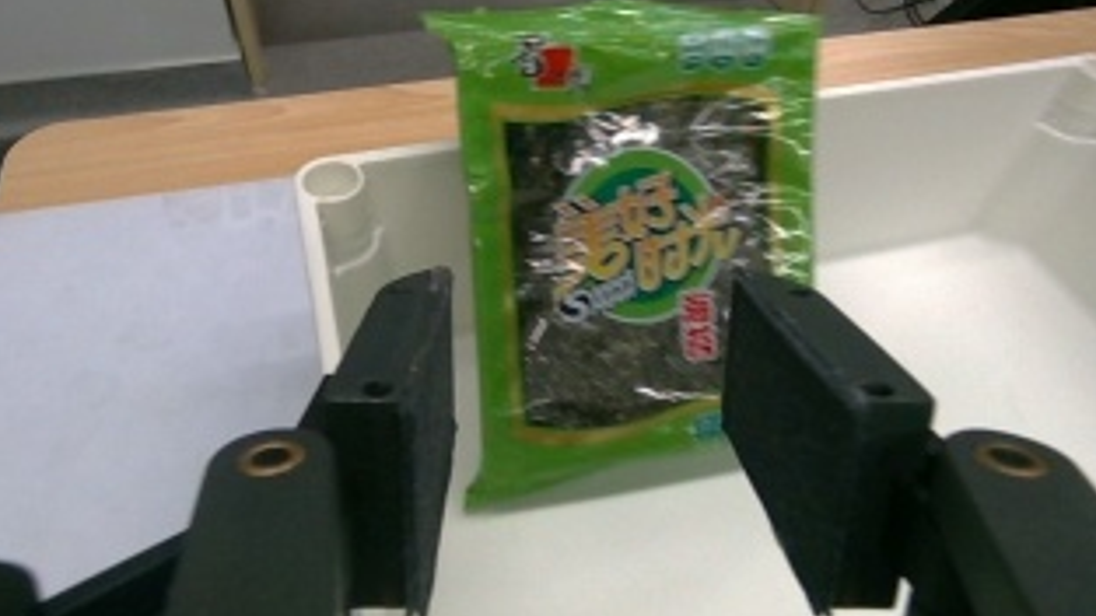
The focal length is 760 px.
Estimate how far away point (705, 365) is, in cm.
22.8
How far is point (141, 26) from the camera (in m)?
1.26
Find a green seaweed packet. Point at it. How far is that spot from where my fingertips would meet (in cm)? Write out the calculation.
Where the fingertips would meet: pixel (577, 336), depth ≈ 11.4 cm
Green seaweed packet: pixel (635, 236), depth ≈ 22.0 cm
Ahead = object depth − fingertip depth = 22.0 − 11.4 = 10.6 cm
Right of the fingertips ≈ 2.6 cm
Down from the fingertips ≈ -2.2 cm
Straight-line distance = √(ahead² + right² + down²) = √(10.6² + 2.6² + (-2.2)²) = 11.1 cm
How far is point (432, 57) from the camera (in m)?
1.49
